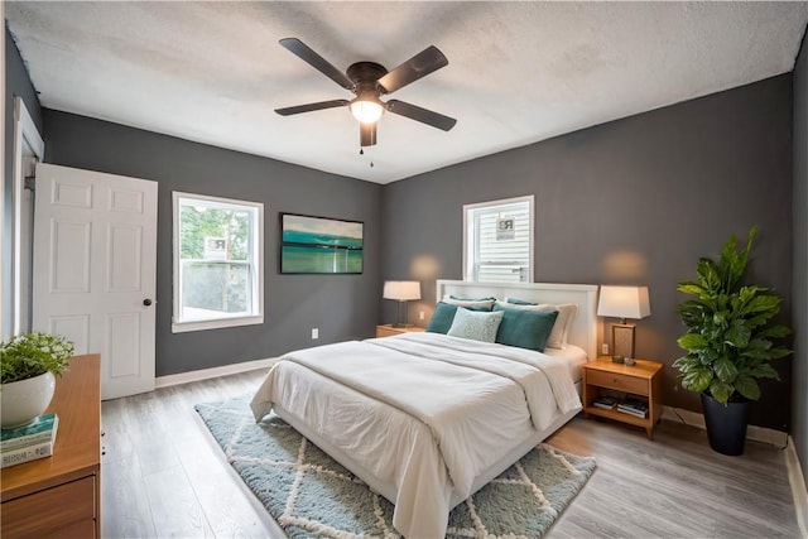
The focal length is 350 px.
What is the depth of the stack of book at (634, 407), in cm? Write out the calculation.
Opposite edges: (617, 404), (648, 413)
Actual span ≈ 25.5 cm
Apparent span = √((648 - 617)² + (413 - 404)²) = 32 px
Depth = focal length × actual span / apparent span = 350 × 25.5 / 32 = 278.9 cm
